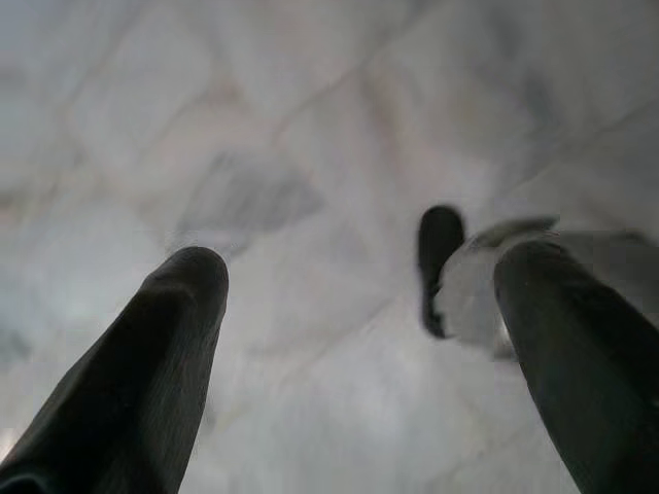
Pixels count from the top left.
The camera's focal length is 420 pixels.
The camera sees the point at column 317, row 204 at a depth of 619 mm.
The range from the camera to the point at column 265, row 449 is 658 mm.
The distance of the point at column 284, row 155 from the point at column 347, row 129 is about 100 mm.
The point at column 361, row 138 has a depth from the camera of 605 mm.
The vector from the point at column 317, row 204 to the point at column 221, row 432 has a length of 393 mm.
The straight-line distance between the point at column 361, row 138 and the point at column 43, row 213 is 521 mm.
